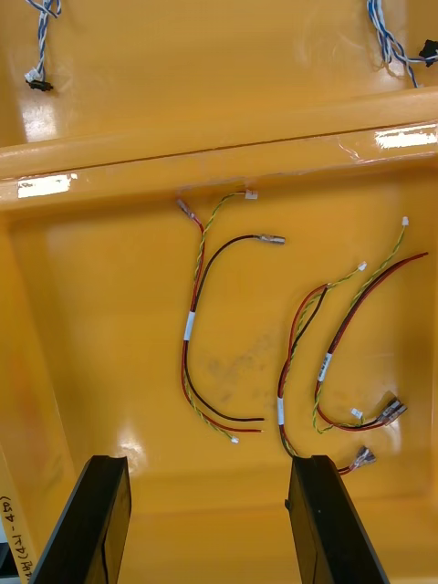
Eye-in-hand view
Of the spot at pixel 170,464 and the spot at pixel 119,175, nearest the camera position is the spot at pixel 119,175.
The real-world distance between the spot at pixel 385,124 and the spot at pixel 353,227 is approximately 0.086 m.
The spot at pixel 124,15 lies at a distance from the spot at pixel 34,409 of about 0.274 m.
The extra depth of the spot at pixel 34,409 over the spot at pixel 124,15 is 0.047 m.
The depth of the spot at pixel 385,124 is 0.175 m.
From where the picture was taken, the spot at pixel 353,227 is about 0.251 m away.
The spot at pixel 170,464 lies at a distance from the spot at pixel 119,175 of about 0.238 m.
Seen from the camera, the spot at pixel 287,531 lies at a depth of 0.292 m.
